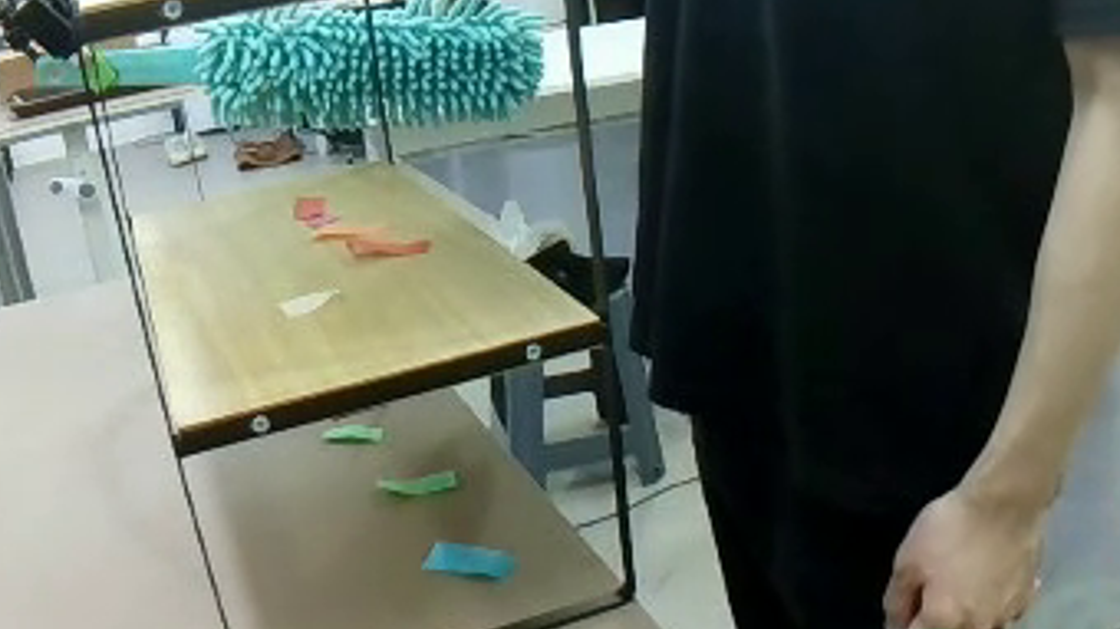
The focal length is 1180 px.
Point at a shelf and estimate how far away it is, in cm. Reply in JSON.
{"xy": [396, 340], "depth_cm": 55.6}
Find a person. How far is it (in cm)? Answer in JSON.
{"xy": [920, 11], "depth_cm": 58.6}
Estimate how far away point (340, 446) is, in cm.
82.1
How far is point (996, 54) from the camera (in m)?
0.580
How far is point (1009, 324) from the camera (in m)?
0.650
